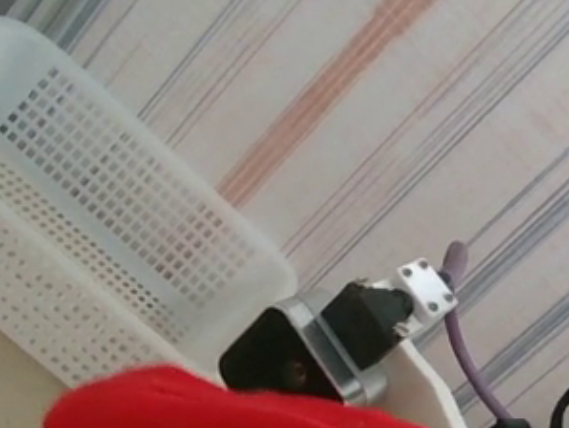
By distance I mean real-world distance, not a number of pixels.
d(the spot at pixel (300, 119), the spot at pixel (188, 321)) - 22 cm
lens-to-spot at pixel (188, 321) distance - 72 cm
the spot at pixel (123, 94) depth value - 77 cm
the spot at pixel (476, 111) depth estimate - 66 cm
measured depth of the spot at pixel (472, 201) - 67 cm
depth reading for the spot at pixel (550, 155) - 64 cm
estimated depth of the spot at pixel (300, 119) - 72 cm
